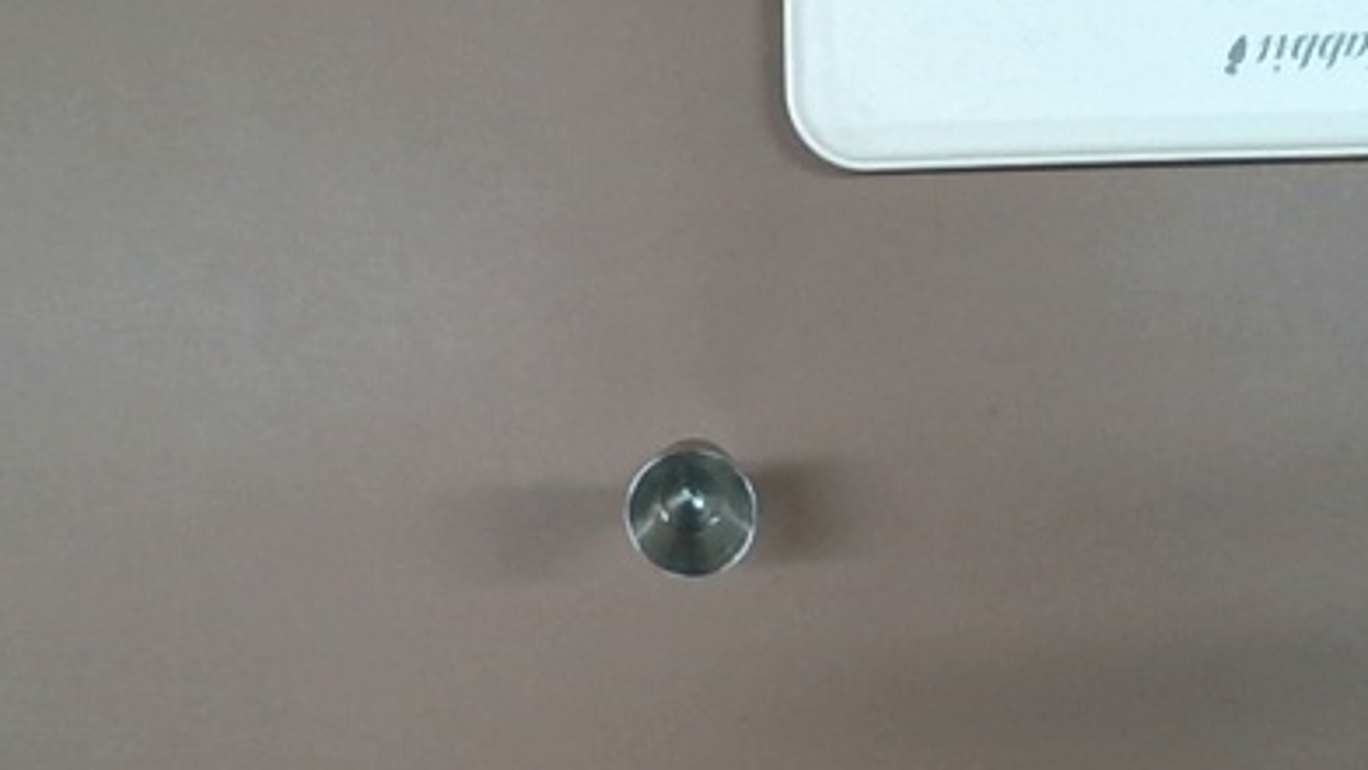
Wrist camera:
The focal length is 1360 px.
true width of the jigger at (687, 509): 58 mm.
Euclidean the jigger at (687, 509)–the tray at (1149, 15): 292 mm.
